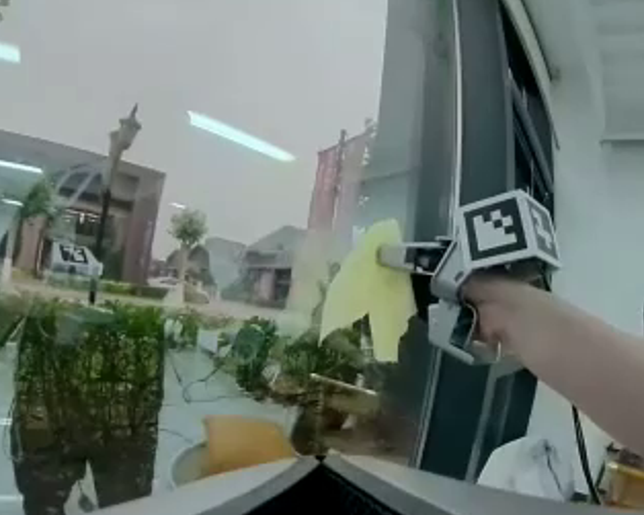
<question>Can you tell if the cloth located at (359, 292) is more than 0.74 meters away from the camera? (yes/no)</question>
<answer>No.</answer>
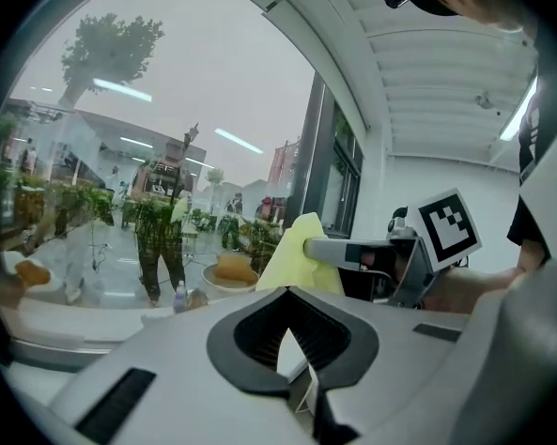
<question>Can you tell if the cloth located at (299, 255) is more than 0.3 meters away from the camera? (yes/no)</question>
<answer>No.</answer>
